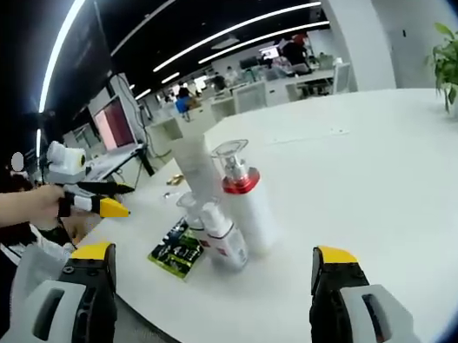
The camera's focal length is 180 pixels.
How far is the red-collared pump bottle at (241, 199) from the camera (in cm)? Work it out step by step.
Actual size ~ 4.7 cm
Edge pixels: (227, 204), (265, 192)
Size in pixels = sqrt((265 - 227)**2 + (204 - 192)**2) = 40 px
Distance = focal length * actual size / size in pixels = 180 * 4.7 / 40 = 21.1 cm
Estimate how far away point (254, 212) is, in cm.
20.1
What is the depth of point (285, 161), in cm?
44.6
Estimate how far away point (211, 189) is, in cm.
22.4
